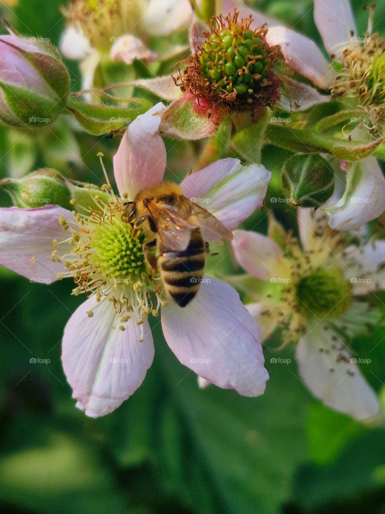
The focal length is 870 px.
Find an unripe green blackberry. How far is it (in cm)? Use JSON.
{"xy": [232, 66], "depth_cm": 9.1}
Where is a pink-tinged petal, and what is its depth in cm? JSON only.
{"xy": [104, 356], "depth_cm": 9.7}
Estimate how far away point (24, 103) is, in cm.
9.4
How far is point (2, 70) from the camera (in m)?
0.09
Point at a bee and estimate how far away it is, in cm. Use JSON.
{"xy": [175, 237], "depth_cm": 9.0}
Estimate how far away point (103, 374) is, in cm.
9.6
